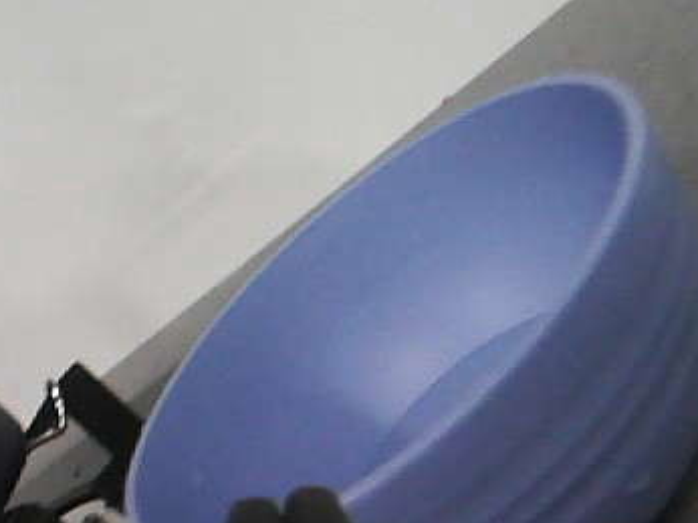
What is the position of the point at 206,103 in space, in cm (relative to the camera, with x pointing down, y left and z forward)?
(-9.1, 8.2, 57.0)

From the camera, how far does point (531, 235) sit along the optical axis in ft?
0.91

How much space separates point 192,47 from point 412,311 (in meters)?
0.31

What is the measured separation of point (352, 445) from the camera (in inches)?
11.31

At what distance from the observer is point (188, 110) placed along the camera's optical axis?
570 millimetres

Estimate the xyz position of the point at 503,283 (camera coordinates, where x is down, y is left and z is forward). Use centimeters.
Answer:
(0.7, -4.5, 29.1)

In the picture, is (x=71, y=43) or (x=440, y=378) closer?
(x=440, y=378)

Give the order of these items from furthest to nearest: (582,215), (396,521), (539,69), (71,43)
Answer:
1. (71,43)
2. (539,69)
3. (582,215)
4. (396,521)

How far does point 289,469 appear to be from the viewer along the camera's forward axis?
27.7cm

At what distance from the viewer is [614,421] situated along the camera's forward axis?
170 millimetres

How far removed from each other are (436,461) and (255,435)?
0.421ft

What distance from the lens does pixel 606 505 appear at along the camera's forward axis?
17.5 centimetres

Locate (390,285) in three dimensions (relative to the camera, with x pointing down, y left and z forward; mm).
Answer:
(7, -12, 296)

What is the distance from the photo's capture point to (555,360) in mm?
160

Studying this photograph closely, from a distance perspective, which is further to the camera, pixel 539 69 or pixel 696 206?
pixel 539 69

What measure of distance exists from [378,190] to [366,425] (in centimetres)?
6.9

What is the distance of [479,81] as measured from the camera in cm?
55.0

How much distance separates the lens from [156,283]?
607mm

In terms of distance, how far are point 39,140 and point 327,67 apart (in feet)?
0.57

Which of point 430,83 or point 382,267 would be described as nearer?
point 382,267

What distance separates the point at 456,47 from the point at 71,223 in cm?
24.9

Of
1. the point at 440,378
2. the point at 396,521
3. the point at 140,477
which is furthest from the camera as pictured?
the point at 440,378
